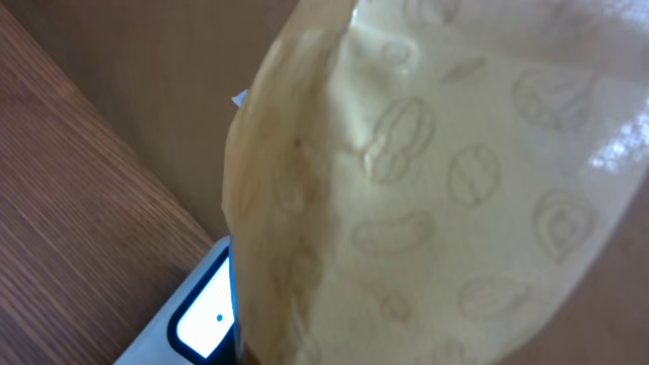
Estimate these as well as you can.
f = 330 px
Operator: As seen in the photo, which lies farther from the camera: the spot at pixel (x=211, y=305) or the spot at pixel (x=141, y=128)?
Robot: Probably the spot at pixel (x=141, y=128).
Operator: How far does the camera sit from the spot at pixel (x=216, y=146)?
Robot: I'd estimate 32.6 cm.
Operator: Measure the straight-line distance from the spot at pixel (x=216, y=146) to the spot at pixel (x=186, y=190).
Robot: My estimate is 6.8 cm.
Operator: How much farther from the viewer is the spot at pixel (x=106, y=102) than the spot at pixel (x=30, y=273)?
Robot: By about 13.7 cm.
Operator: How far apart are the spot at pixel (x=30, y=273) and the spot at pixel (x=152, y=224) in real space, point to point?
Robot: Around 9.8 cm, point to point.
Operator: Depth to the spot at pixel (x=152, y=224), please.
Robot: 31.4 cm or so.
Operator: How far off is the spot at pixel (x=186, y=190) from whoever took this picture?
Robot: Estimated at 35.5 cm.
